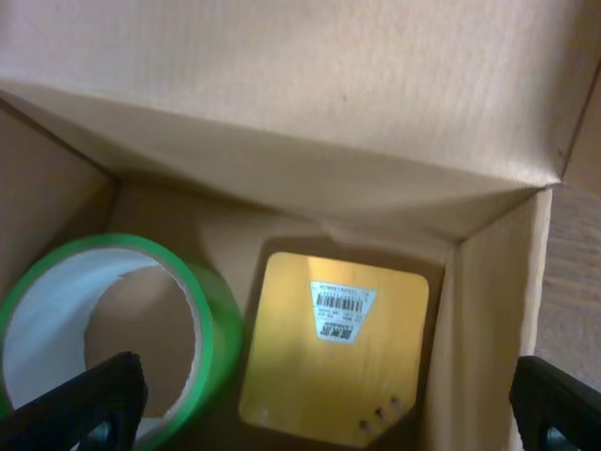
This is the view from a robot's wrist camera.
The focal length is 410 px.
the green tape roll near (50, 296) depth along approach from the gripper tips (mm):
72
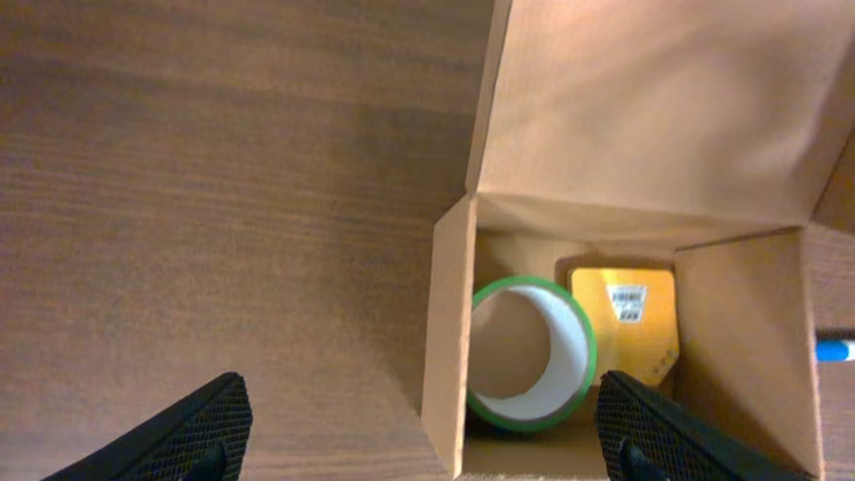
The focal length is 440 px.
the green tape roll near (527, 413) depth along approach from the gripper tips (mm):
116
